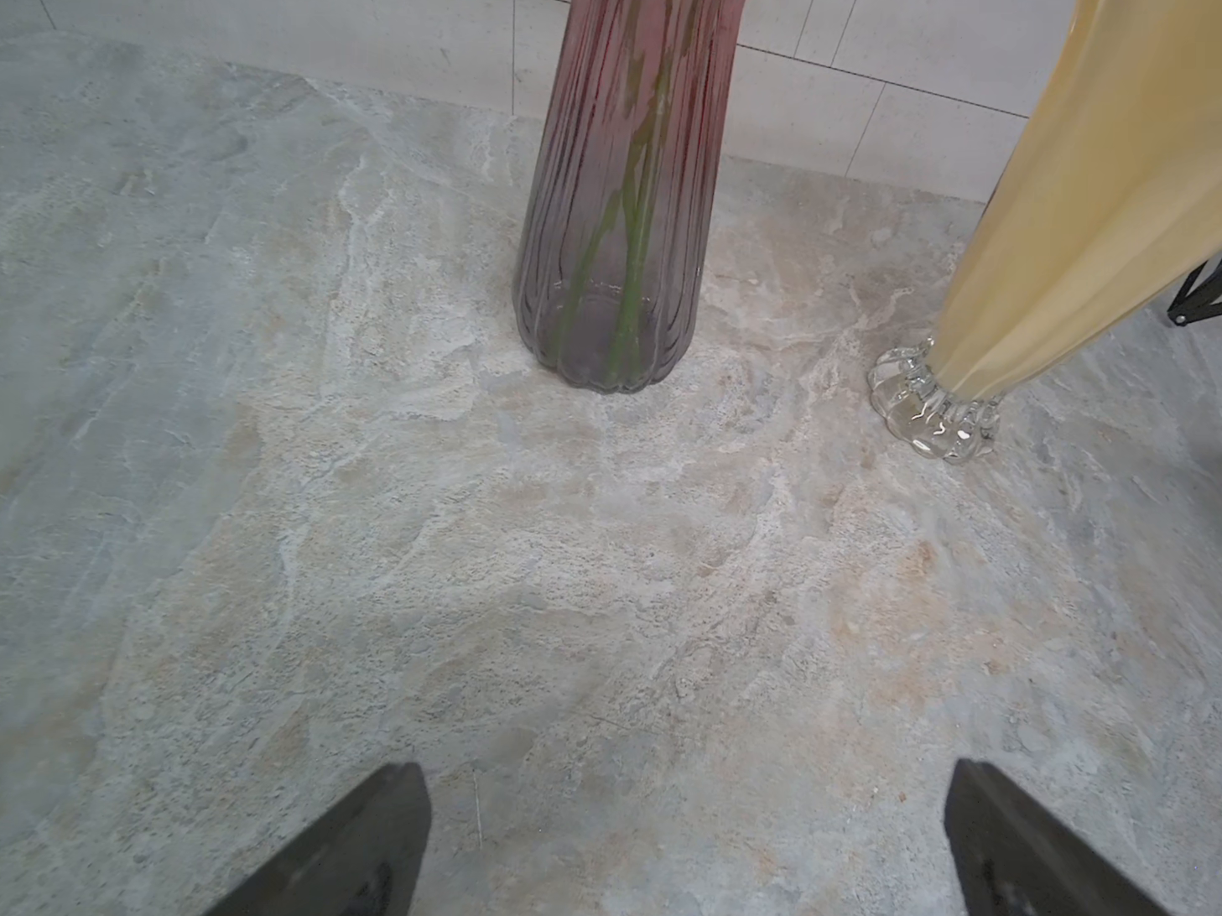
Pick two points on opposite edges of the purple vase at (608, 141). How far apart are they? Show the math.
Physical span ≈ 7.5 cm
Edges: (545, 126), (716, 167)
Span in the image = √((716 - 545)² + (167 - 126)²) = 176 px
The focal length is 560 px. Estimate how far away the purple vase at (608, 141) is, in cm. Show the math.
Depth = focal length × physical span / span in the image = 560 × 7.5 / 176 = 23.9 cm
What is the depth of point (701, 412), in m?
0.327
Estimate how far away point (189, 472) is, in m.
0.237
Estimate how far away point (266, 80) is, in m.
0.399
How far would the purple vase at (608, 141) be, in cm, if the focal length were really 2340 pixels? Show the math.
Depth = focal length × physical span / span in the image = 2340 × 7.5 / 176 = 99.7 cm
